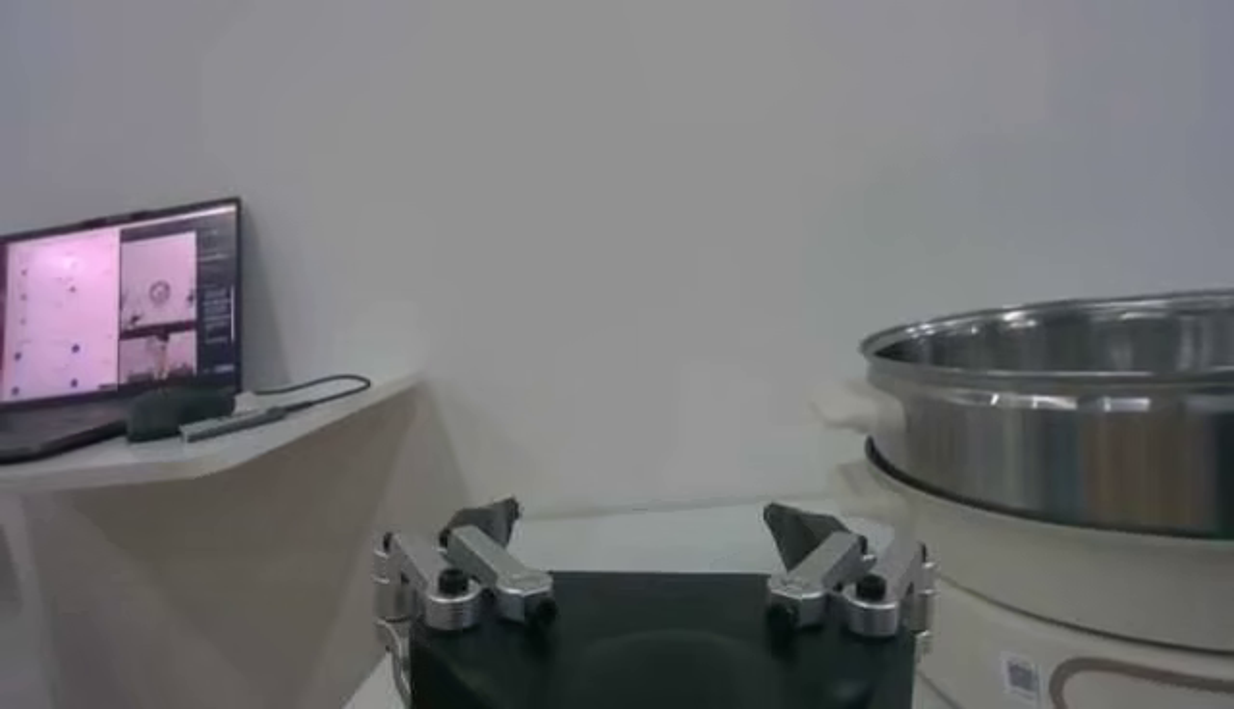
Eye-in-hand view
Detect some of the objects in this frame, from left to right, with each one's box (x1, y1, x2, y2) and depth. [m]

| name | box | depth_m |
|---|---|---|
| black laptop | [0, 198, 241, 462] | 0.813 |
| white electric cooker | [833, 460, 1234, 709] | 0.333 |
| stainless steel steamer pot | [862, 291, 1234, 539] | 0.288 |

